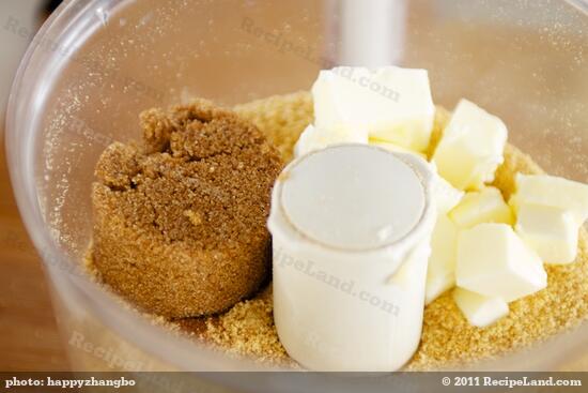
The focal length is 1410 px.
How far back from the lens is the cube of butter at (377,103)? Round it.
43cm

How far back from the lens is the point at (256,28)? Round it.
49cm

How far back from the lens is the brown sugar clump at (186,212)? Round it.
40cm

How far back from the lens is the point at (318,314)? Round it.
38cm

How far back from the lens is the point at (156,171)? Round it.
41cm

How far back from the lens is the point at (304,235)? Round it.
36cm

